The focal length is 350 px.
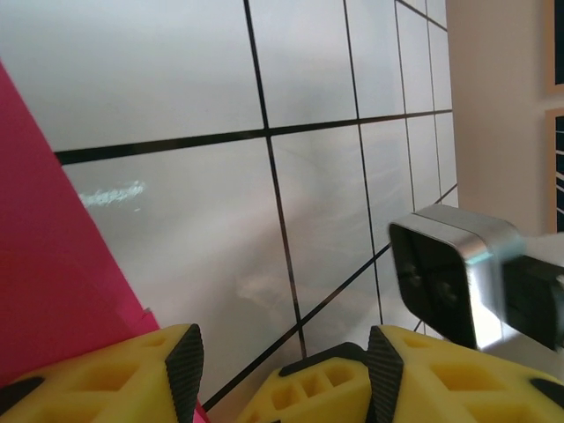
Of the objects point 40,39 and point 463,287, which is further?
point 463,287

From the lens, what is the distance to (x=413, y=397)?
0.210 ft

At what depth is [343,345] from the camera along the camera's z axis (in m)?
0.157

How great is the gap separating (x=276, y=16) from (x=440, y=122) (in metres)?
0.310

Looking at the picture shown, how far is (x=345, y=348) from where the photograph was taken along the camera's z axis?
0.508 ft

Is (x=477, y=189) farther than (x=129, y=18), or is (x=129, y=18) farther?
(x=477, y=189)

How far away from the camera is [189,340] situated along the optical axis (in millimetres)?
83

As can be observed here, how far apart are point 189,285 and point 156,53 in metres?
0.082

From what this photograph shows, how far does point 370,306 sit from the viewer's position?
25.4cm

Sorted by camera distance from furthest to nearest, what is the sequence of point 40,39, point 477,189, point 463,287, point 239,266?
point 477,189
point 239,266
point 463,287
point 40,39

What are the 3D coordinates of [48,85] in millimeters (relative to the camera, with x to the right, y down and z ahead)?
(-62, -34, 93)

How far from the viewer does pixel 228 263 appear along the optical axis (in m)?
0.144

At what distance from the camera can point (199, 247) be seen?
0.133 metres

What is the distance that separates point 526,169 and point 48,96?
0.568 meters

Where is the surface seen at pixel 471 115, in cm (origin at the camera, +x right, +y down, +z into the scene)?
(27.7, -14.2, 50.2)

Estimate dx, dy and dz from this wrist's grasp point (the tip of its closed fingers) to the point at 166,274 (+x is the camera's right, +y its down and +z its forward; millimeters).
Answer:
(-41, -13, 27)

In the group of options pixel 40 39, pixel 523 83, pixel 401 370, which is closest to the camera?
pixel 401 370

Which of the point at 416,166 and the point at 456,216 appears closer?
the point at 456,216

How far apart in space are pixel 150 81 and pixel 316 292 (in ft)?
0.445

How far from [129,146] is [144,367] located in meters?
0.070

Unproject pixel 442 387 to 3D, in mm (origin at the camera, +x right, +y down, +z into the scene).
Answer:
(28, 30, 61)

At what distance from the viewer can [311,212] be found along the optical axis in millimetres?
193

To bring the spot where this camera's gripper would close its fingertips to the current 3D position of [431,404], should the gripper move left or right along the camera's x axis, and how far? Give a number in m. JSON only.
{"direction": "right", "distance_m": 0.023}

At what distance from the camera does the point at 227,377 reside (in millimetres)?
143

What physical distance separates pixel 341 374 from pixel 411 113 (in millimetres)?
266

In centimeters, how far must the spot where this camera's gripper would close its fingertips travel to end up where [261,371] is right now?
7.7

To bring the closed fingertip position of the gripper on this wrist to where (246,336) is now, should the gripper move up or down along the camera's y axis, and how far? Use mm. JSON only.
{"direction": "down", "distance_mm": 19}
